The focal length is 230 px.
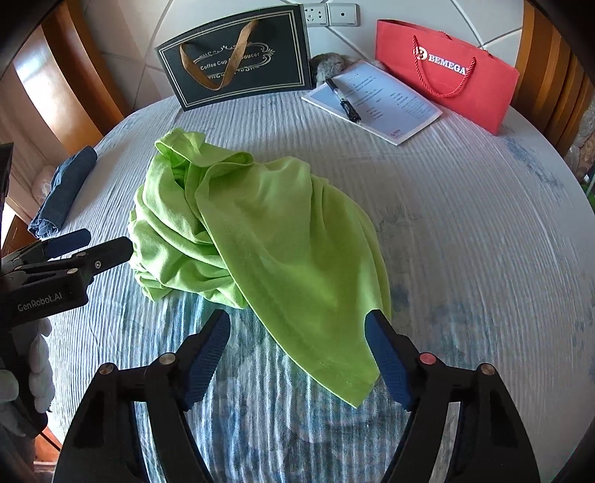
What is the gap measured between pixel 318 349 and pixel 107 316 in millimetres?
256

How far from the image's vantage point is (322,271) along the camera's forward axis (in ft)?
0.55

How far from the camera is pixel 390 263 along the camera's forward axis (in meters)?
0.19

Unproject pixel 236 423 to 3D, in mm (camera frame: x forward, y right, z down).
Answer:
(147, -50, 143)

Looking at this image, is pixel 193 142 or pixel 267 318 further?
pixel 193 142

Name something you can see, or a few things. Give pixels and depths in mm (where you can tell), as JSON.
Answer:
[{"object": "red bag", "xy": [446, 71]}, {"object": "pen", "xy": [344, 100], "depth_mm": 289}, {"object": "paper sheet", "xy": [375, 100], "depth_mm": 301}]

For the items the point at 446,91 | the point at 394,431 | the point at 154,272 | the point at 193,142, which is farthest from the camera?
the point at 446,91

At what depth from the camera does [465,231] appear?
7.62 inches

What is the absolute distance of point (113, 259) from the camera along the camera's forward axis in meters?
0.12

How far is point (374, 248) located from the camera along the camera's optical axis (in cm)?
18.2

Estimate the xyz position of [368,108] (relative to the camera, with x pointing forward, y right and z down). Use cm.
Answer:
(29.7, 11.4, -22.7)

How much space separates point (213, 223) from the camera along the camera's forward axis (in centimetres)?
15.4

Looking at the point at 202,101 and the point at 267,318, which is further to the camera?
the point at 202,101

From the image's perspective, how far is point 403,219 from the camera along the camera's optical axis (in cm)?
20.9

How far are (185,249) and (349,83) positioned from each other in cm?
37.7

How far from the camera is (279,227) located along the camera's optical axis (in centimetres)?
16.7

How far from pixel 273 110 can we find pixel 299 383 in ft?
1.26

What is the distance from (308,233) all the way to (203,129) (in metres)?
0.32
